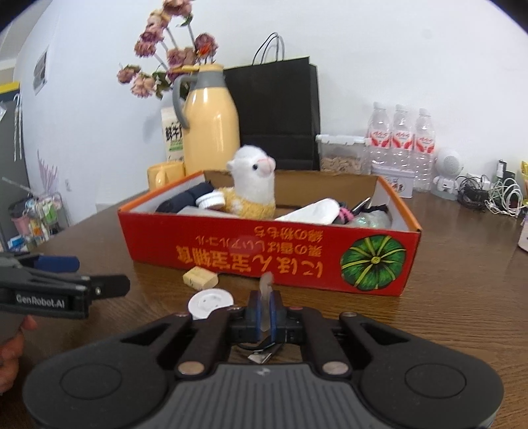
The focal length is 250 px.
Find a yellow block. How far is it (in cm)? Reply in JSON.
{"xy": [199, 276], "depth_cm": 23.8}
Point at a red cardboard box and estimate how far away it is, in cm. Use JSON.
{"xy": [264, 250], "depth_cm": 22.3}
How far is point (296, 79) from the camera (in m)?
0.491
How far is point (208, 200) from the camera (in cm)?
31.8
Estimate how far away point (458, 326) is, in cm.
16.1
